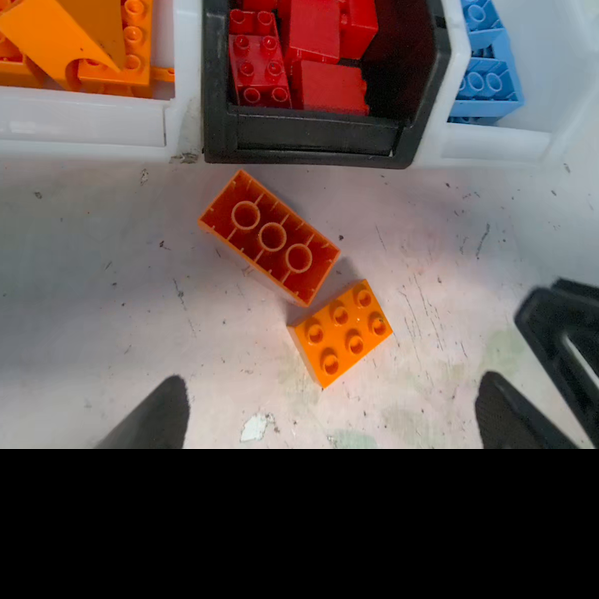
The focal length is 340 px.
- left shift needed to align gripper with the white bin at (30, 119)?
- yes
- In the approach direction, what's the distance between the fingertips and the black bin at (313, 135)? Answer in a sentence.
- For the fingertips to be even with the black bin at (313, 135), the arm must advance 0.113 metres.
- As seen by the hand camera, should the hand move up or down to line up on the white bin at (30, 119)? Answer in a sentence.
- Pointing the TCP at the white bin at (30, 119) means moving it in the image up.
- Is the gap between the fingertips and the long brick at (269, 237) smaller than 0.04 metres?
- no
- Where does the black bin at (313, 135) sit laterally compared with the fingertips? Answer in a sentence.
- Seen from the wrist camera, the black bin at (313, 135) is offset from the fingertips by 0.009 metres to the left.
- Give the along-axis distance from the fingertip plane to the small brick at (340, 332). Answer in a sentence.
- Along the gripper's pointing direction, the small brick at (340, 332) lies ahead of the fingertips by 0.065 metres.
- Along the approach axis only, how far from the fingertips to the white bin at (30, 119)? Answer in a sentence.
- Only counting the approach direction, the white bin at (30, 119) is forward of the fingertip plane by 0.075 metres.
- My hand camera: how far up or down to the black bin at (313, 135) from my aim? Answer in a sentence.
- From the hand camera's perspective, the black bin at (313, 135) is offset from the gripper centerline by 0.028 metres up.
